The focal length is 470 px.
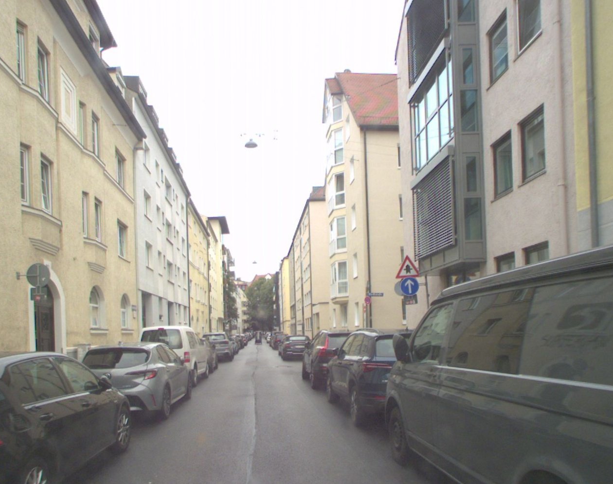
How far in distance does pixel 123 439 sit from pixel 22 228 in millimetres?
8315

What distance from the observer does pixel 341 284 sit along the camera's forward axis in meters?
31.0

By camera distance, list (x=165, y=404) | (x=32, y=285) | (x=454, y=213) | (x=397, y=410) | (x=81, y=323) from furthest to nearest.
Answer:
(x=81, y=323), (x=454, y=213), (x=32, y=285), (x=165, y=404), (x=397, y=410)

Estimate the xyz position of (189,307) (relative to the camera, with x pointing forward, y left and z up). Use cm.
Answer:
(3958, 1013, -550)

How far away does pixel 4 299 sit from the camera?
1033cm

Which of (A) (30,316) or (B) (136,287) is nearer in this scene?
(A) (30,316)

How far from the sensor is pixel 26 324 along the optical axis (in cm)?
1129

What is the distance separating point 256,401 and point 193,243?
36.7 metres

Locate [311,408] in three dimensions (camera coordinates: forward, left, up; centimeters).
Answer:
(910, -11, -327)

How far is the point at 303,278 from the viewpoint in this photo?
56455 mm

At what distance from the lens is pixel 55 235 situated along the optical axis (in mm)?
13232

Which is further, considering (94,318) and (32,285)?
(94,318)

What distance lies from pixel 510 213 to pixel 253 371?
10.3m

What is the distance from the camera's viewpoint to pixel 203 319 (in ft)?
164

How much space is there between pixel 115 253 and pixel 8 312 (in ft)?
30.5

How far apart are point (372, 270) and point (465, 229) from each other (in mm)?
13581

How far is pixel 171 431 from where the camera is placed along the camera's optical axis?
6.80 metres

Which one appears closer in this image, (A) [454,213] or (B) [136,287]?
(A) [454,213]

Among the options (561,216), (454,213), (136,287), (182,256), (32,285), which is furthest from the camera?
(182,256)

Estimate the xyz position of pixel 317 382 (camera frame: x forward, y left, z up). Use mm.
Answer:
(12545, -304, -3784)

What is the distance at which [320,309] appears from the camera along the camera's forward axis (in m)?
42.6

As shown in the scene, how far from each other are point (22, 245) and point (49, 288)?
2.06m

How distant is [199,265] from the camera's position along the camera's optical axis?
49413 millimetres
